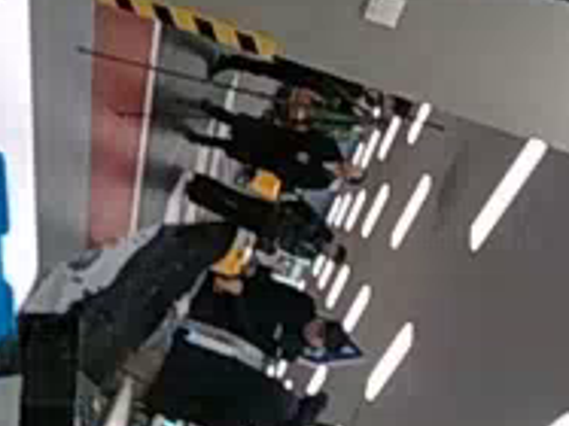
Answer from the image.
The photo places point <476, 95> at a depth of 2.66m.
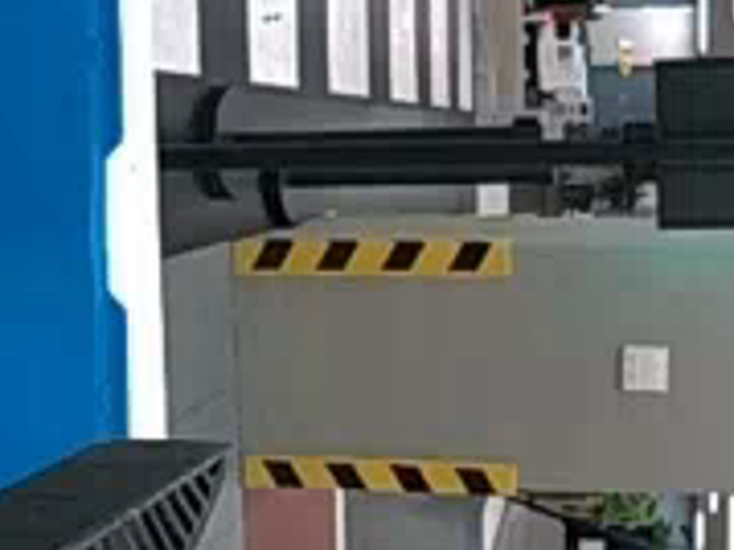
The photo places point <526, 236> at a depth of 2.70m.
